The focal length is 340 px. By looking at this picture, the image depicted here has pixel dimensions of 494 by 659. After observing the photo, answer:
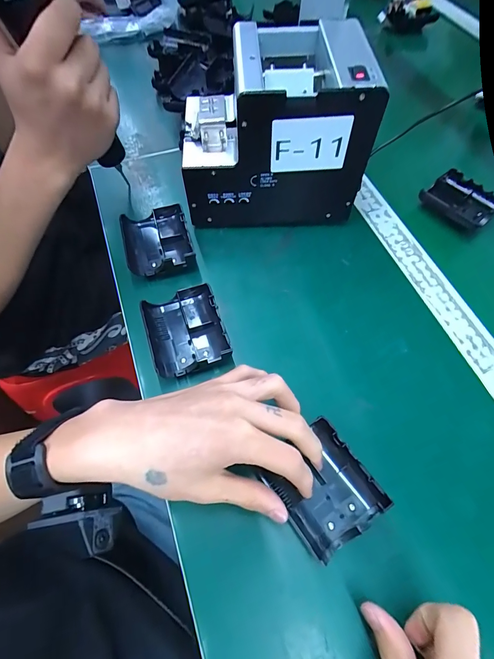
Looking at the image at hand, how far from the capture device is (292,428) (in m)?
0.24

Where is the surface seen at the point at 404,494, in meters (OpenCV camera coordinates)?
(0.126, 0.132, 0.272)

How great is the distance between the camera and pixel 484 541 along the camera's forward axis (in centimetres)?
25.2

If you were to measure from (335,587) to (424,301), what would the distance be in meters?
0.27

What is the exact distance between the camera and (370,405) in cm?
30.1

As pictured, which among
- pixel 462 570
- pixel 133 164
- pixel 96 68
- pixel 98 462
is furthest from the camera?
pixel 133 164

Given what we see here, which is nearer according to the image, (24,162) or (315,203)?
(24,162)

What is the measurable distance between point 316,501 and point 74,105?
1.230ft

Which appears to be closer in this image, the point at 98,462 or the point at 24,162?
the point at 98,462

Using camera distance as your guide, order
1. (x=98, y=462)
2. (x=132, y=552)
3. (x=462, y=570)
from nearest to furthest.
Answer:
(x=98, y=462) < (x=462, y=570) < (x=132, y=552)

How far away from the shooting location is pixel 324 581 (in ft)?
0.81

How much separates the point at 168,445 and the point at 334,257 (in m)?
0.27

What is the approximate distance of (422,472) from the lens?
0.910 feet

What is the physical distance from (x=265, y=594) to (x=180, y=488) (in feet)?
0.37

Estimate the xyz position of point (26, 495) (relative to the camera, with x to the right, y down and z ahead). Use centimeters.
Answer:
(-14.9, 11.2, 22.9)

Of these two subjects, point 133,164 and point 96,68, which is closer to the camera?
point 96,68

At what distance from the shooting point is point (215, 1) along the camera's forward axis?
55.9 centimetres

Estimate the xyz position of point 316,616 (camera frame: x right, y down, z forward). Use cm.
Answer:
(4.9, 20.0, 23.7)

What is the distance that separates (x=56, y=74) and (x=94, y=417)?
0.873 feet

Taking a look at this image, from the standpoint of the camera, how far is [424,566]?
25.0cm

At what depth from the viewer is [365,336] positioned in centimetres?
33.8

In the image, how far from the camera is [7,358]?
0.50 m

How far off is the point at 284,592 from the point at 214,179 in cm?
35.7
